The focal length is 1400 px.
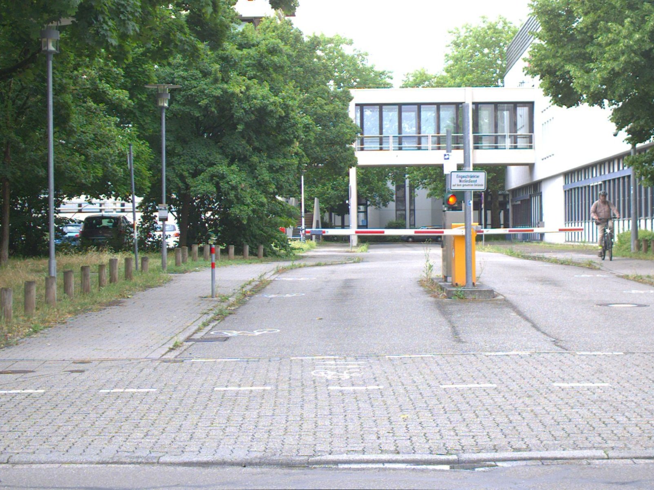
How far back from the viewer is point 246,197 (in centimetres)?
4226

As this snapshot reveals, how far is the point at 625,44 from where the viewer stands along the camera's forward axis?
3313cm

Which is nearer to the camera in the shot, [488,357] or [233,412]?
[233,412]

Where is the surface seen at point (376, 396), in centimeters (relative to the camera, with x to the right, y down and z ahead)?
(42, 130, 1204)

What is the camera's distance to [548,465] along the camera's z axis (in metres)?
9.27

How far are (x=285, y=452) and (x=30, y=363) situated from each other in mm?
5845

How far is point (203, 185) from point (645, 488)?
34487mm

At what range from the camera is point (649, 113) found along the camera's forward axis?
3424cm

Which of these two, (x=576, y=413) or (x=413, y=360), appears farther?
(x=413, y=360)

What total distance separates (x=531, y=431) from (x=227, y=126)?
118ft

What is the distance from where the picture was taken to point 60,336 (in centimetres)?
1731

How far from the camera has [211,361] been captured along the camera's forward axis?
48.1ft

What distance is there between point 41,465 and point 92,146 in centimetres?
2627

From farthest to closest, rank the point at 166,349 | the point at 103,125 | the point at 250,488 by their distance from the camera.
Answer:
the point at 103,125 → the point at 166,349 → the point at 250,488

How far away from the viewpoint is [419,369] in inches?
543

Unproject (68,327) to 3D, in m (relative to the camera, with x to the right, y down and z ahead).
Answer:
(-3.36, 1.07, 18.19)

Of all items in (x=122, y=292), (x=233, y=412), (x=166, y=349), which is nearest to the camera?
(x=233, y=412)

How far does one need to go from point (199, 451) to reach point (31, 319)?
9.00m

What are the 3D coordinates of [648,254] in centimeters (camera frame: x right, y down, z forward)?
(893, 27, 3887)

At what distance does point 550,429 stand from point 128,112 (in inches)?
1297

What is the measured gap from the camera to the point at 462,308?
2076 cm

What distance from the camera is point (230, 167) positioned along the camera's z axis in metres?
41.8

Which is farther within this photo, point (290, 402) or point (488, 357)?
point (488, 357)
